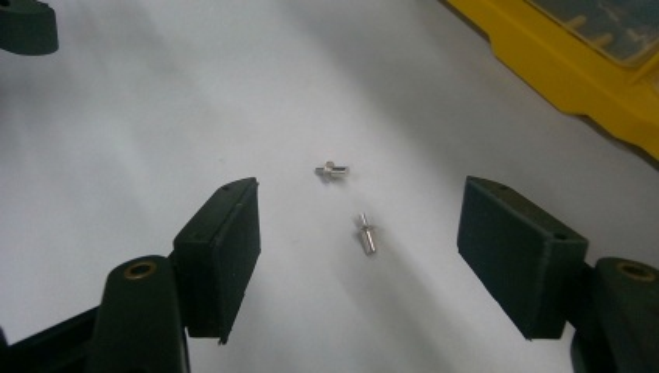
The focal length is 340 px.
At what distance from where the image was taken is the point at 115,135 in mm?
177

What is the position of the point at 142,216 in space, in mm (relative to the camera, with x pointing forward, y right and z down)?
(156, -86, 14)

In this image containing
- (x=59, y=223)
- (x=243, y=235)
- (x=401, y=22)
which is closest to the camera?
(x=243, y=235)

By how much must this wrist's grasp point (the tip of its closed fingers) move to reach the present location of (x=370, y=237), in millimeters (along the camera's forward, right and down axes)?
(29, 9, 15)

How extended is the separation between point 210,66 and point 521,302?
0.191 metres

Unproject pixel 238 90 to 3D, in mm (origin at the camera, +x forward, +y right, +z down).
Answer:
(187, -50, -53)

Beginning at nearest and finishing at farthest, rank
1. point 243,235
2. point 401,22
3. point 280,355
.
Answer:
point 243,235 → point 280,355 → point 401,22

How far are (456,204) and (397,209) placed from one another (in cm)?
2.6

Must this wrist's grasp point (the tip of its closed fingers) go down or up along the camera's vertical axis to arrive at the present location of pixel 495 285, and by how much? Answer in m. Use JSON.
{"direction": "down", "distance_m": 0.019}

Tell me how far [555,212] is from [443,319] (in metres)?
0.070

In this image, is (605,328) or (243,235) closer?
(605,328)

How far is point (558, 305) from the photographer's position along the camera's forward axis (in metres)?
0.071

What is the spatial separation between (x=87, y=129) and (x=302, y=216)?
0.129 meters

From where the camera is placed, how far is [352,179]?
159 millimetres

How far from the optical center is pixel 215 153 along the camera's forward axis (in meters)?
0.169

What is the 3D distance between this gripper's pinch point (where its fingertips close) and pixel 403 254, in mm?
44

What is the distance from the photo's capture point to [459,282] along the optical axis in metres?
0.136

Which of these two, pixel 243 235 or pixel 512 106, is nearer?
pixel 243 235

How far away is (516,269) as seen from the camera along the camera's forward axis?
7.7cm

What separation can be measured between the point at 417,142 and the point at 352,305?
83mm

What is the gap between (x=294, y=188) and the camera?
0.158 meters

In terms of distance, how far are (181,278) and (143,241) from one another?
100 millimetres

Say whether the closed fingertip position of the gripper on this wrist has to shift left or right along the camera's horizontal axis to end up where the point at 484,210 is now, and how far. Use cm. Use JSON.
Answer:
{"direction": "right", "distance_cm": 3.3}

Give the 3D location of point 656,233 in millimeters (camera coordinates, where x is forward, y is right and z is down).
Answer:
(140, 136, 20)

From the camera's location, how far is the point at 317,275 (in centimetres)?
14.0

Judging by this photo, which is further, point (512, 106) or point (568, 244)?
point (512, 106)

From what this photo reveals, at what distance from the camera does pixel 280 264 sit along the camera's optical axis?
143 mm
